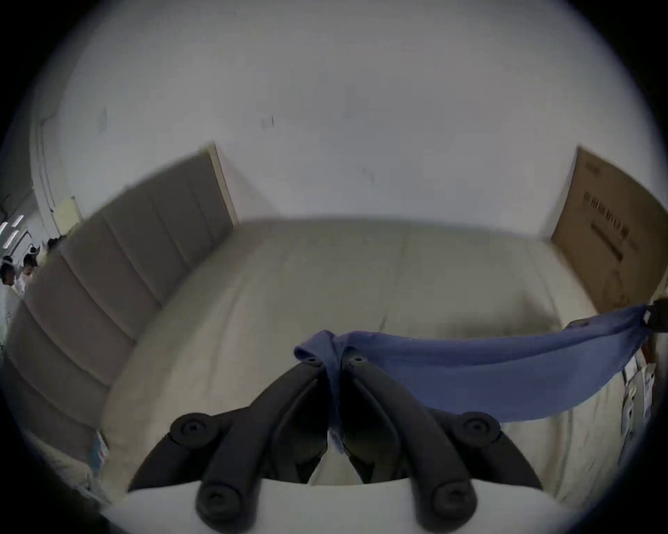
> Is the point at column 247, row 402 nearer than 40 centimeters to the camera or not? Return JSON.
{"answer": true}
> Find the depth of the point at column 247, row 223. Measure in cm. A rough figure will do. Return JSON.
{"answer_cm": 71}
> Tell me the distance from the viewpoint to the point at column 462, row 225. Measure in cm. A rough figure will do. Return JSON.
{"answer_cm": 58}
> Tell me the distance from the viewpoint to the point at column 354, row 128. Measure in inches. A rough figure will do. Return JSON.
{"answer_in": 20}
